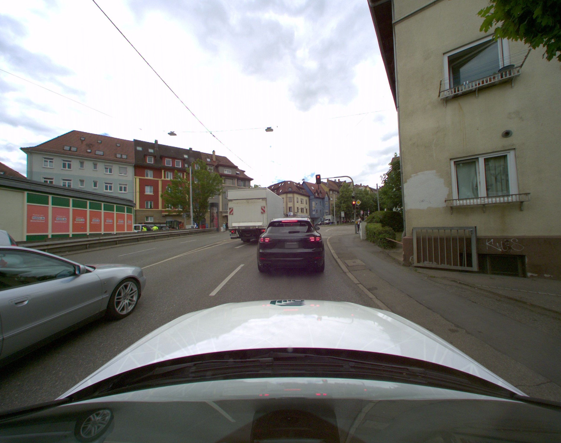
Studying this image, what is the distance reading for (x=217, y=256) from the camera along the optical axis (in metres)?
9.06

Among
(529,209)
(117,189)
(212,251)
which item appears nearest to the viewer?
(529,209)

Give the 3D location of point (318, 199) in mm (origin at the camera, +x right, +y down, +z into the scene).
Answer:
(12917, -7706, 79591)

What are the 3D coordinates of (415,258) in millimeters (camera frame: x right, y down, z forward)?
(3764, 1073, 6030)

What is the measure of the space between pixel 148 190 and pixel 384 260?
164 feet

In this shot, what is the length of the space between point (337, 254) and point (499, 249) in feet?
15.4

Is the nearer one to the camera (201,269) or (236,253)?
(201,269)

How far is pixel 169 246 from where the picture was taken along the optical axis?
46.0 ft

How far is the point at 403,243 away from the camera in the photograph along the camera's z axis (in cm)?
627

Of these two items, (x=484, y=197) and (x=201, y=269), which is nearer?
(x=484, y=197)

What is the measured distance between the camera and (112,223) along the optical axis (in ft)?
54.5

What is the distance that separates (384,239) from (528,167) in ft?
14.7

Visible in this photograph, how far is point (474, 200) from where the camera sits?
5.42 metres

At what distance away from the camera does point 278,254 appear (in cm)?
564

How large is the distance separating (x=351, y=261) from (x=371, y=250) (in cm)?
217

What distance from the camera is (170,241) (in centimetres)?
1842

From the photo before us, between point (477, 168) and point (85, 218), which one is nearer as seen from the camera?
point (477, 168)

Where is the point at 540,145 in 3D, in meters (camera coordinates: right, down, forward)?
(5.91, -1.71, 4.84)

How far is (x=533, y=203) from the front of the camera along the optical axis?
489 cm

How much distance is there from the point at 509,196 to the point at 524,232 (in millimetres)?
899

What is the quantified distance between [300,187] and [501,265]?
227ft

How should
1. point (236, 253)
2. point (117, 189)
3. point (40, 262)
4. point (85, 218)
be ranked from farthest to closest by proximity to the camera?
point (117, 189)
point (85, 218)
point (236, 253)
point (40, 262)

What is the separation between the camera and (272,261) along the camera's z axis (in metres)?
5.67
